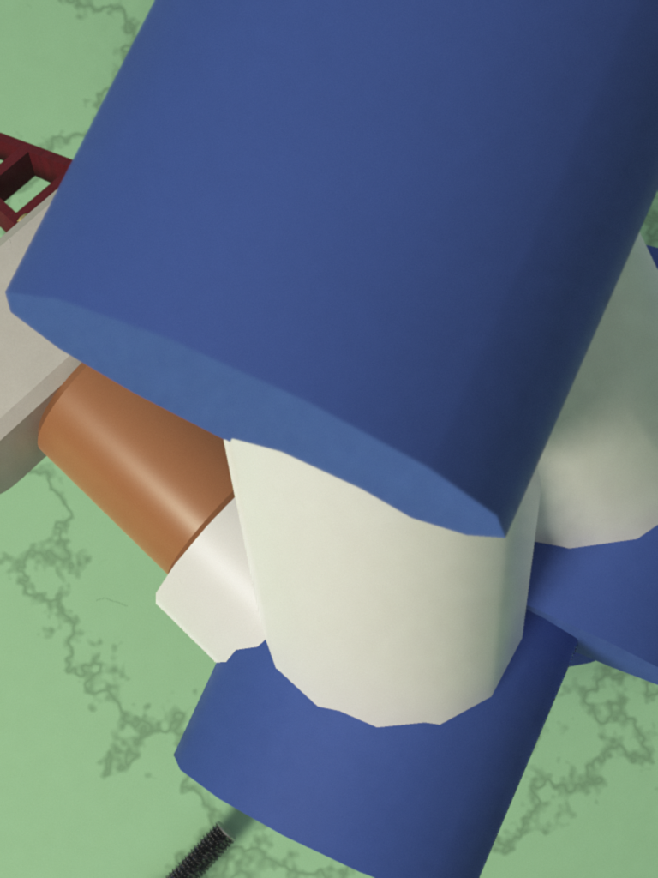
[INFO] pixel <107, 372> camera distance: 11in
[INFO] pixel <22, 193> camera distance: 24in
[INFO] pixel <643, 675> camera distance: 16in
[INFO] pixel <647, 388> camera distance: 12in
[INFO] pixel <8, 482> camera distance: 17in
